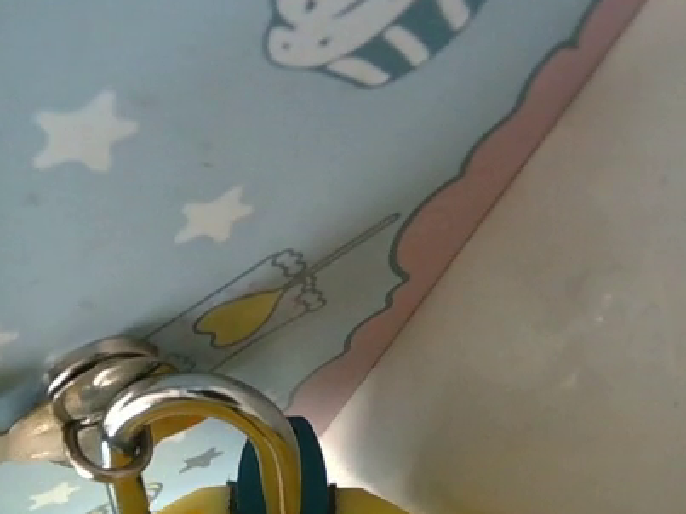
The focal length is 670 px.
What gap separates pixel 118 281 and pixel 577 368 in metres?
0.047

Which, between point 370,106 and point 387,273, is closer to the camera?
point 370,106

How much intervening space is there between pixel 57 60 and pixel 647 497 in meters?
0.064

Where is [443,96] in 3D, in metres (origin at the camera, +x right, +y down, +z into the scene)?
(0.009, -0.015, 0.065)

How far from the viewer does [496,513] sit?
0.081 meters

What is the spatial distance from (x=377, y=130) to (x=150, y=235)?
2.4cm

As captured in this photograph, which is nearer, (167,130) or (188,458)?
(167,130)

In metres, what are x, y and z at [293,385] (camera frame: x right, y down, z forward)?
(-0.007, 0.019, 0.096)

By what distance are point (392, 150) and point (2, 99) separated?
0.117 ft

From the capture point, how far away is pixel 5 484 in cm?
8.5

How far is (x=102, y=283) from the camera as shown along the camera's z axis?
0.064 metres

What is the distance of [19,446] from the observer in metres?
0.074

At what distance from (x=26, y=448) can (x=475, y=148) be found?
0.201 feet

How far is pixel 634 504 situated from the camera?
0.066m

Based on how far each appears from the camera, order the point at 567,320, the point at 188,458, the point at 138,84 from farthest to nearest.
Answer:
the point at 188,458, the point at 567,320, the point at 138,84

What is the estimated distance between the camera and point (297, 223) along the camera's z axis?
69 millimetres

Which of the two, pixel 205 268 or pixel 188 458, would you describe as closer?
pixel 205 268

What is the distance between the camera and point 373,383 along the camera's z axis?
0.101 metres

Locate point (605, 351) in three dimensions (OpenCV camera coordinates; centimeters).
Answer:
(2.5, 0.9, 6.7)

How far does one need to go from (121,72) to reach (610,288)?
0.159 feet

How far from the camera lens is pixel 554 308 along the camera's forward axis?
72mm

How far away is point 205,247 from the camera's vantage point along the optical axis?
0.066m

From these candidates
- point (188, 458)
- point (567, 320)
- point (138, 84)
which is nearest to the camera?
point (138, 84)
